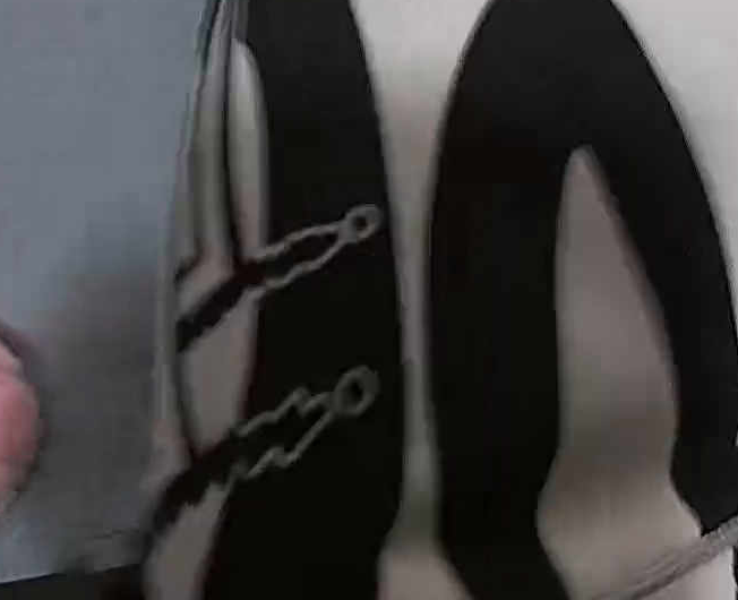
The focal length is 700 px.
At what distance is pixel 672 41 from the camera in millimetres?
108

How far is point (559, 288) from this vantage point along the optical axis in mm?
103

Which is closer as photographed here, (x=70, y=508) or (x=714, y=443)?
(x=714, y=443)

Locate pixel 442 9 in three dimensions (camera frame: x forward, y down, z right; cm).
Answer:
(11.2, -4.9, 1.1)

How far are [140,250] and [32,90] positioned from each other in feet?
0.242

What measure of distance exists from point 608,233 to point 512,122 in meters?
0.024

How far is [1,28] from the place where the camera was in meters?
0.207

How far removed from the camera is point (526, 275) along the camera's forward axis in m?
0.103

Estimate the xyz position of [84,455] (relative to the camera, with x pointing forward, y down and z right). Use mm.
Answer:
(158, 38, -71)

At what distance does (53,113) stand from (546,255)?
0.160m

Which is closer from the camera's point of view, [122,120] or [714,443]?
[714,443]

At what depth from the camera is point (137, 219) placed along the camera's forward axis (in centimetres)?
17.8

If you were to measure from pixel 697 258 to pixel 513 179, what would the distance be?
3.2cm

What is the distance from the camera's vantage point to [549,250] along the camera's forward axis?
4.08 inches

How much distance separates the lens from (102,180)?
0.601 feet

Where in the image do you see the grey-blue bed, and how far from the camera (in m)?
(25,3), 0.209 m

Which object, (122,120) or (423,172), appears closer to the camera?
(423,172)

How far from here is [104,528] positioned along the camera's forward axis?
0.152 metres
